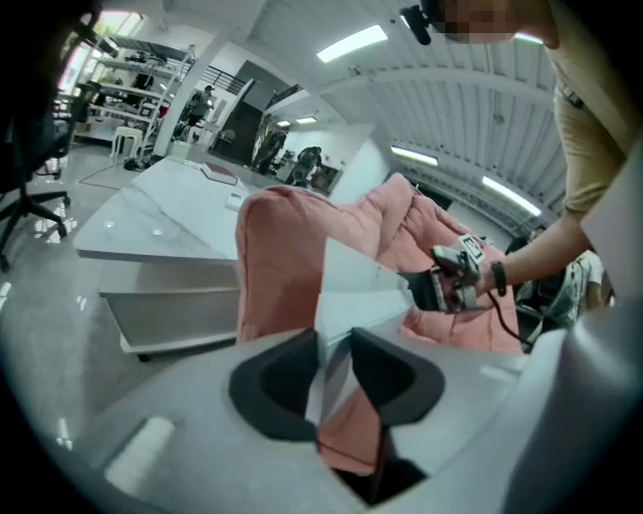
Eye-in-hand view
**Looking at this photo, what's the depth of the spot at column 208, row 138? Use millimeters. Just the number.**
2708

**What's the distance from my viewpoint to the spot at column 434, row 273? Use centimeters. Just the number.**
28.5

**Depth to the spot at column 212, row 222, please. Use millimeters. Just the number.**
326

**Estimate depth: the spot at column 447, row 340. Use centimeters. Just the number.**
37.8

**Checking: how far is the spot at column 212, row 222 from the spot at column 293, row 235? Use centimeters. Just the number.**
33.9

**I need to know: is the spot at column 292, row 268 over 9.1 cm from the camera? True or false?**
true

